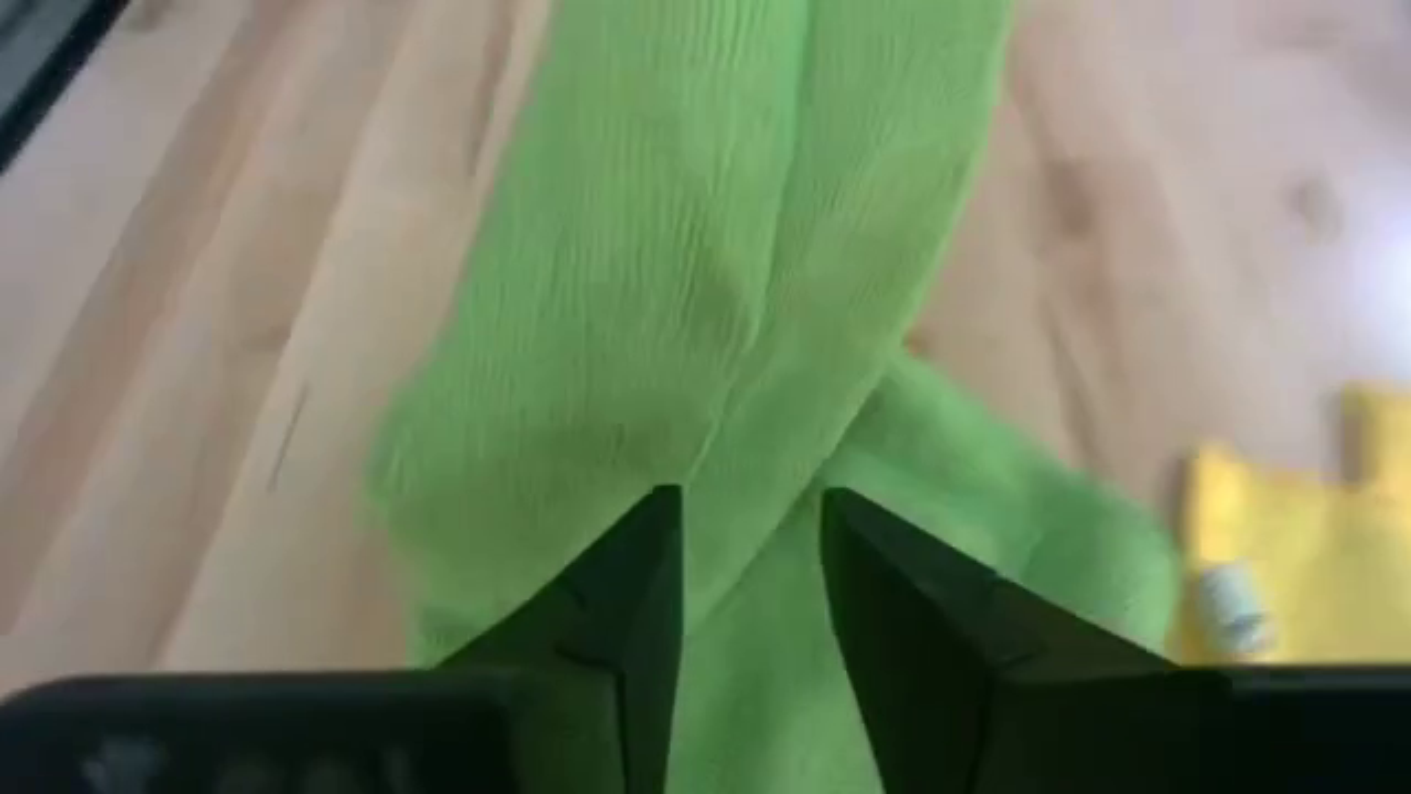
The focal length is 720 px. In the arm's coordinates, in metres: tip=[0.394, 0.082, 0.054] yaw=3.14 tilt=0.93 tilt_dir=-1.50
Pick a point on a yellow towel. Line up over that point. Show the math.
Yellow towel: at (1315, 537)
Spot straight below the gripper: (775, 612)
Offset right in the picture ≈ 0.123 m
Offset up in the picture ≈ 0.016 m
Picture right, in the arm's axes = (cos(yaw), sin(yaw)) = (cos(3.14), sin(3.14)) = (-1.000, 0.002)
Picture up, in the arm's axes = (-sin(yaw), cos(yaw)) = (-0.002, -1.000)
Move = offset right × picture right + offset up × picture up = 0.123 × (-1.000, 0.002) + 0.016 × (-0.002, -1.000) = (-0.123, -0.016) m
Target = tip + move = (0.394, 0.082) + (-0.123, -0.016) = (0.271, 0.066) m
Length of the move = √((-0.123)² + (-0.016)²) = 0.124 m
Lined up already (within 0.02 m)? 0.124 ≥ 0.02, so no
